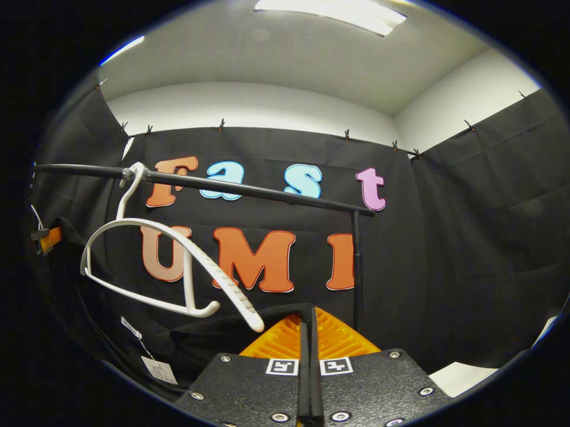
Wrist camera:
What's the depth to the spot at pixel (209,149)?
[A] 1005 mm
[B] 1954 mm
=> [A]
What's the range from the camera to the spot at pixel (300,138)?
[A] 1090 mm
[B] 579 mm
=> [A]
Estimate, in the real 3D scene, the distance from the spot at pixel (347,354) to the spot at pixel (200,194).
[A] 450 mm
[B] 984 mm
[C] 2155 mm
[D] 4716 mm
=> [B]
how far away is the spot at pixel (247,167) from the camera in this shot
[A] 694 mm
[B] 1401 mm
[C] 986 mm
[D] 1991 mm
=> [C]
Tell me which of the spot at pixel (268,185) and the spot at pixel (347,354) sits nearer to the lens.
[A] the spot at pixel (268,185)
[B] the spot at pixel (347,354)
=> [B]
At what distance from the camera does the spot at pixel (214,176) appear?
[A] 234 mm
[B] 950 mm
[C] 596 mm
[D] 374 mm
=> [B]
